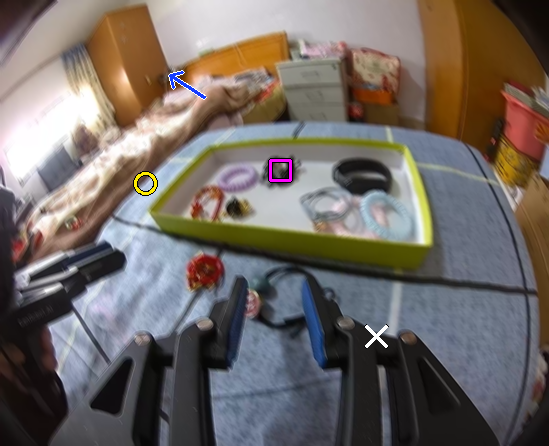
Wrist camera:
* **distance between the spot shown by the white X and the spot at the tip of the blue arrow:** 247.3 centimeters.
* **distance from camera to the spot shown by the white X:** 7.2 centimeters.
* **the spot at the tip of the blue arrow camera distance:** 155.3 centimeters.
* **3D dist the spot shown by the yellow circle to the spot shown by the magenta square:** 27.2 centimeters.
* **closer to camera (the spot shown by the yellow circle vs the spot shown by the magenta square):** The spot shown by the magenta square.
